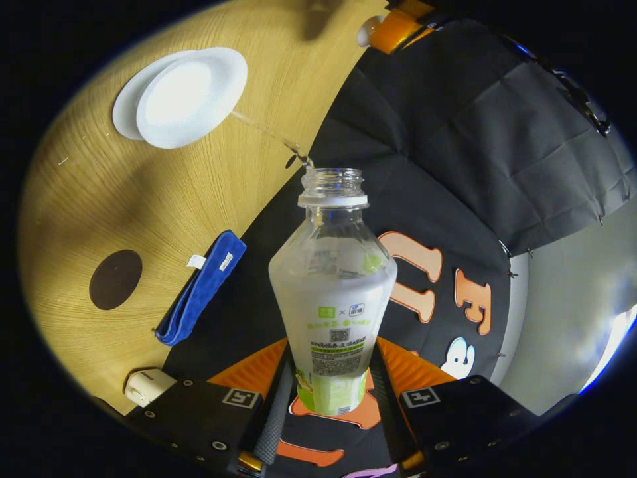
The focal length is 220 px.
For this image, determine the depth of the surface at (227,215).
I'd estimate 46.5 cm.

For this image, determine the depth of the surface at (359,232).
I'd estimate 8.7 cm.

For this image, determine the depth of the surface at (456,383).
I'd estimate 5.5 cm.

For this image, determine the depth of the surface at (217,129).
I'd estimate 24.2 cm.

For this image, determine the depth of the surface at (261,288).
I'd estimate 54.5 cm.

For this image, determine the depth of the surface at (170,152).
I'd estimate 19.2 cm.

